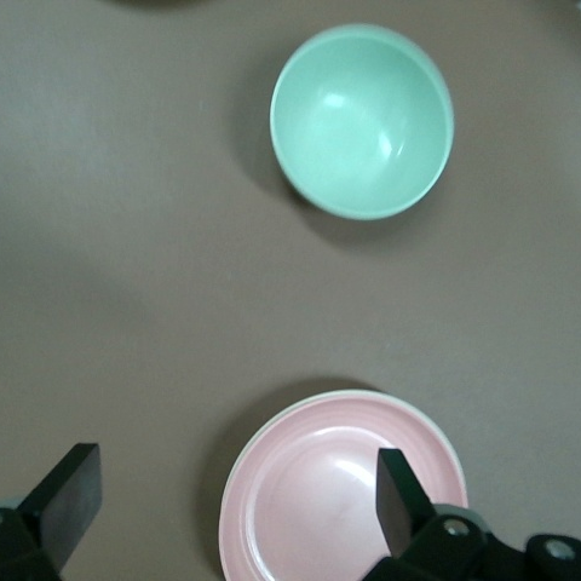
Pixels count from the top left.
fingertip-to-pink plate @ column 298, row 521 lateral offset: right by 0.033 m
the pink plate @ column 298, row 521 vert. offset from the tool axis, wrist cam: down by 0.129 m
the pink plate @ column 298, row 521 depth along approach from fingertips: 0.186 m
